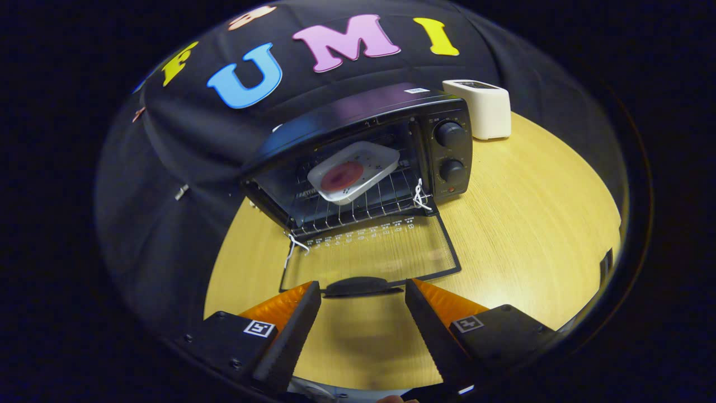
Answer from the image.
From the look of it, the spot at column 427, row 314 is 88mm from the camera.
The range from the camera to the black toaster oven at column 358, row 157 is 337mm.
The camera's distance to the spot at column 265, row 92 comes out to 520mm.
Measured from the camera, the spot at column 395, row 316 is 193mm away.
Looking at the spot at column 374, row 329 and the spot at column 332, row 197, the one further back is the spot at column 332, row 197.
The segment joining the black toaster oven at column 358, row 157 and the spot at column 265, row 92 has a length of 607mm.
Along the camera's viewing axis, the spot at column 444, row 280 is 207mm out.
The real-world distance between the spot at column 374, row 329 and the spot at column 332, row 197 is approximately 224mm.
